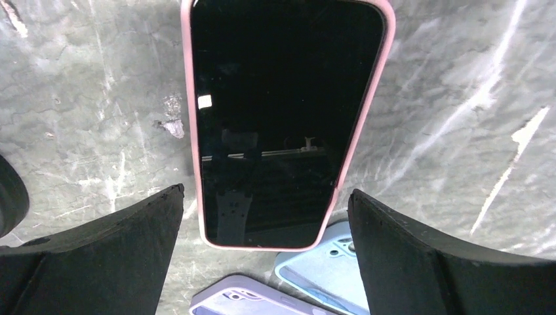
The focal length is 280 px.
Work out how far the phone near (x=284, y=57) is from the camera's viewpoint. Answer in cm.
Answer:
roughly 10.8 cm
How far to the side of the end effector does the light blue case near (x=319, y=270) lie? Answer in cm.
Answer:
right: 3.9 cm
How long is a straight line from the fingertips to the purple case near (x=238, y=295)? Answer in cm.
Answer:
roughly 14.0 cm
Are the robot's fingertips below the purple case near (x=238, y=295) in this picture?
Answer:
no
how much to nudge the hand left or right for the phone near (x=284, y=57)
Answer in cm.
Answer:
right: 0.9 cm
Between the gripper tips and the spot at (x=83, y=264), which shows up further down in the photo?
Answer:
the spot at (x=83, y=264)
